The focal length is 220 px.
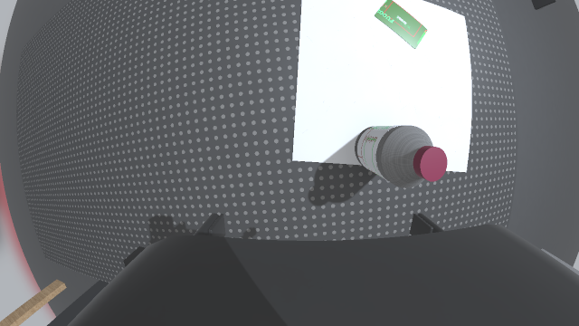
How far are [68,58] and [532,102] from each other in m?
2.526

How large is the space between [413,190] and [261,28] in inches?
13.93

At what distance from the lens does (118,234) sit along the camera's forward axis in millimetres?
364

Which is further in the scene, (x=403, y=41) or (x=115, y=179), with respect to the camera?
(x=115, y=179)

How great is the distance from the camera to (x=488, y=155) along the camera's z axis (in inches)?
12.29

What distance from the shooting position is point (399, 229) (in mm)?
339

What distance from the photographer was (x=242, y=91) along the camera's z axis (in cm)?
31.5

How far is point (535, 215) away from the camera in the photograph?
3.560 ft

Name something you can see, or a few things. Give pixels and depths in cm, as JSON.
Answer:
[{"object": "card", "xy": [401, 23], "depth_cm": 28.5}, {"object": "bottle", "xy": [400, 155], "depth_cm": 19.2}]

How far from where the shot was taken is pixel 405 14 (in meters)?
0.282

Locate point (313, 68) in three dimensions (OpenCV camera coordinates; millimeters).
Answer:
(35, -137, 305)

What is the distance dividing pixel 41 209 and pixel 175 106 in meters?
0.647

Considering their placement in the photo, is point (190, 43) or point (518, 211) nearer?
point (190, 43)

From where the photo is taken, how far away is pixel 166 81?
1.036 feet

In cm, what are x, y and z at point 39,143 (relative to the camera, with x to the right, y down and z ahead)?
(-71.1, -5.5, 34.6)

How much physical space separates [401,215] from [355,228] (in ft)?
0.271

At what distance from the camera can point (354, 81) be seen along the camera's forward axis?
30.5cm

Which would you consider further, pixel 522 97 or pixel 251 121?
pixel 522 97
